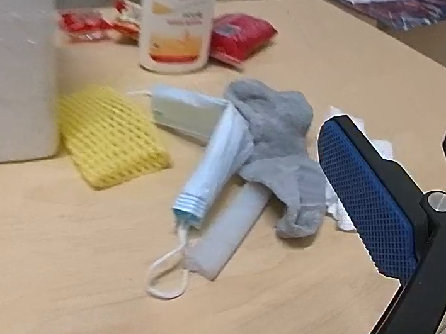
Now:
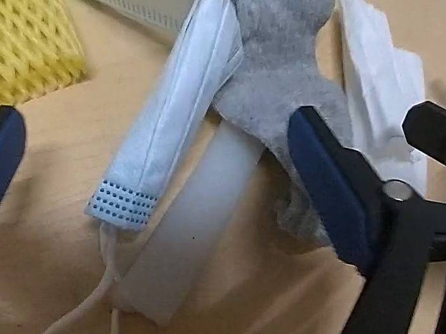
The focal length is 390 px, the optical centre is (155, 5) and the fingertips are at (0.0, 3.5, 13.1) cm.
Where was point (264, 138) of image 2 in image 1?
[270, 186]
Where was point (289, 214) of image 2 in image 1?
[288, 222]
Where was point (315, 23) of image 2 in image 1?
[301, 128]
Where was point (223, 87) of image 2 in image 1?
[243, 164]
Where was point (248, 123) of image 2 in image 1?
[260, 179]
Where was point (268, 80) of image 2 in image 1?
[272, 160]
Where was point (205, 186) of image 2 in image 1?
[235, 212]
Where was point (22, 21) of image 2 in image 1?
[134, 135]
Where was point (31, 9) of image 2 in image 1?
[138, 129]
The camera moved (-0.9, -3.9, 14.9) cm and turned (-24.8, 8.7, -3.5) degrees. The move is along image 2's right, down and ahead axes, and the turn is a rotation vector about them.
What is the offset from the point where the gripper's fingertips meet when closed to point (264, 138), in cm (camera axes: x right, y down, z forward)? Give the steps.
Match in image 1: (270, 186)
Lens distortion: too large to triangulate
Depth ~ 13.4 cm
Right of the camera ~ 4.0 cm
Down from the camera ~ 4.9 cm
From the fingertips = (right, down, depth) - fingertips = (4.0, 4.9, 13.4) - (0.0, 3.5, 13.1) = (4.0, 1.4, 0.3) cm
Between the fingers? maybe
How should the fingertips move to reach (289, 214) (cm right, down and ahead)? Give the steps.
Match in image 1: (288, 222)
Lens distortion: too large to triangulate
Depth ~ 12.8 cm
Right of the camera ~ 5.2 cm
Down from the camera ~ 8.1 cm
From the fingertips = (right, down, depth) - fingertips = (5.2, 8.1, 12.8) - (0.0, 3.5, 13.1) = (5.2, 4.6, -0.3) cm
Between the fingers? no
